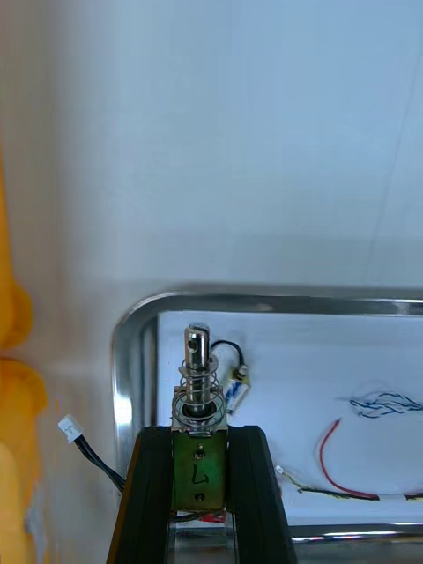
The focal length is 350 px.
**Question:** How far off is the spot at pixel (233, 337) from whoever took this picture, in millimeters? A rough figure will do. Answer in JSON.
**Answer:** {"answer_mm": 237}

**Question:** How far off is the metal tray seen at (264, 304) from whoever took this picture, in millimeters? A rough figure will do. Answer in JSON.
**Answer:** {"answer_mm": 200}

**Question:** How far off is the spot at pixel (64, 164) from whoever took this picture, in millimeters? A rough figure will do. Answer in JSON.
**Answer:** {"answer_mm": 198}

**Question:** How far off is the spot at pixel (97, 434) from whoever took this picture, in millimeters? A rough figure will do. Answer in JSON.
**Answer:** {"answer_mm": 262}

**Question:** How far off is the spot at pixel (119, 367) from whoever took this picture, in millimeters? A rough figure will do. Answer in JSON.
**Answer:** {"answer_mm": 207}

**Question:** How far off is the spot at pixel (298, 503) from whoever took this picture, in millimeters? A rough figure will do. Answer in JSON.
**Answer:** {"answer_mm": 296}

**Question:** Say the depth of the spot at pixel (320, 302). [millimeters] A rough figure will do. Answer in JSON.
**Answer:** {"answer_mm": 201}

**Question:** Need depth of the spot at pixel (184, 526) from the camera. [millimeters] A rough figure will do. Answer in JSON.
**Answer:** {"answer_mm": 297}

